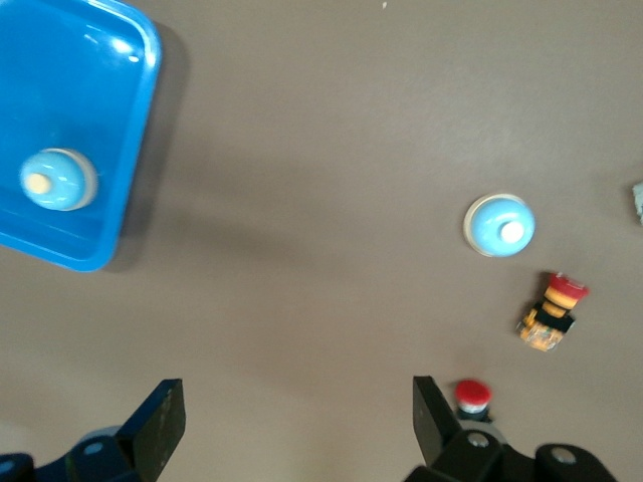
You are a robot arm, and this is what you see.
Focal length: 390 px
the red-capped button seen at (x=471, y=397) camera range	43 cm
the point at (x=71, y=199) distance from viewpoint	38 cm
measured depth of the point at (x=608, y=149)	38 cm
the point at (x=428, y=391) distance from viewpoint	13 cm
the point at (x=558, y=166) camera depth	38 cm
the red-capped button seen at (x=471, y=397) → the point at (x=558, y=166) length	26 cm
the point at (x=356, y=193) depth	40 cm
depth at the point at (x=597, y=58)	36 cm
